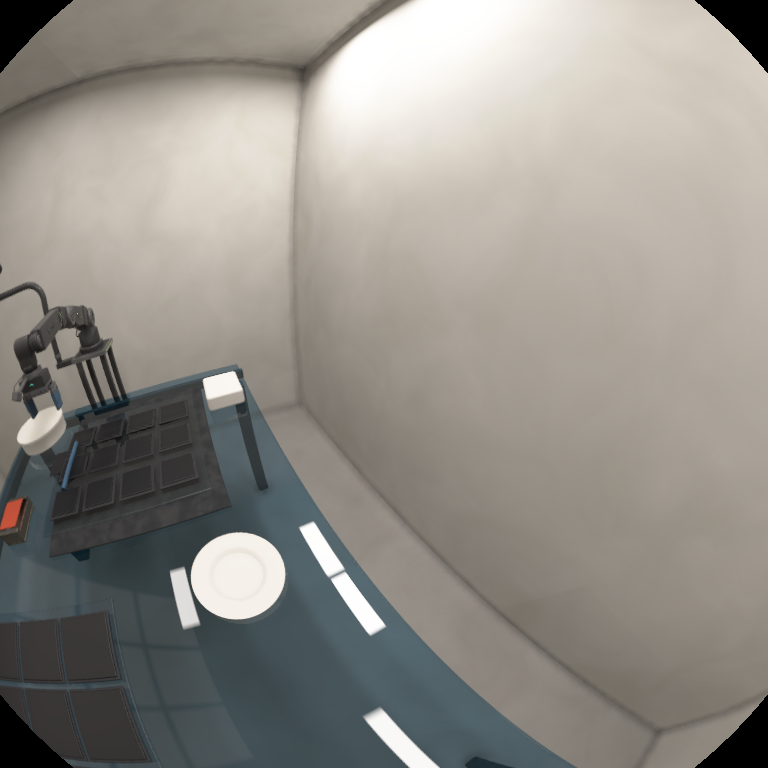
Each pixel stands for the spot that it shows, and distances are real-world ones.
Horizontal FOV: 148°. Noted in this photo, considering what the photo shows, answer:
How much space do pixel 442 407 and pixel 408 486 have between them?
49.1 cm

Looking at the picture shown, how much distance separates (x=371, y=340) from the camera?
1.231 meters

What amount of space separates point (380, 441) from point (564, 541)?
91.4 cm

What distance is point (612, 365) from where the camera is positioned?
497 mm

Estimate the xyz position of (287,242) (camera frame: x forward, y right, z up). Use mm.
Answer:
(1682, -614, 901)

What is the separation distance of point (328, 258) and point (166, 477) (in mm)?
1194

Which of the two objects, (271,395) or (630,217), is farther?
(271,395)

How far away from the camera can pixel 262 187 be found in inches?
55.61

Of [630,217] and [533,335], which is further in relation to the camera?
[533,335]

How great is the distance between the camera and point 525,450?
0.737 m

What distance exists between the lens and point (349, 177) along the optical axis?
1059 millimetres

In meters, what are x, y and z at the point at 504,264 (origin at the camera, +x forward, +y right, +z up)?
(0.655, 0.298, 0.296)

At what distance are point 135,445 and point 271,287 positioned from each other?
1375 mm

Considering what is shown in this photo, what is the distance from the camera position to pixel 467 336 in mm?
818

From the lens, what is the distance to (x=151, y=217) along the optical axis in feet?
3.617

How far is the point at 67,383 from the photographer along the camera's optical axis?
109.0 cm

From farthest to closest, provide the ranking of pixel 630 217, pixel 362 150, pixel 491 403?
pixel 362 150
pixel 491 403
pixel 630 217

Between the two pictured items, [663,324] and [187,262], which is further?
[187,262]

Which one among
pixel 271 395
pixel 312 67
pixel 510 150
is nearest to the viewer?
pixel 510 150

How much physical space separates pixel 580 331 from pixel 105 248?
6.909ft

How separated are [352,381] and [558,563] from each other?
117.9cm

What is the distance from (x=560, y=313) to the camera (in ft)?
1.878

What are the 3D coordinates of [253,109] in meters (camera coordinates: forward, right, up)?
(1.102, -0.772, 1.623)
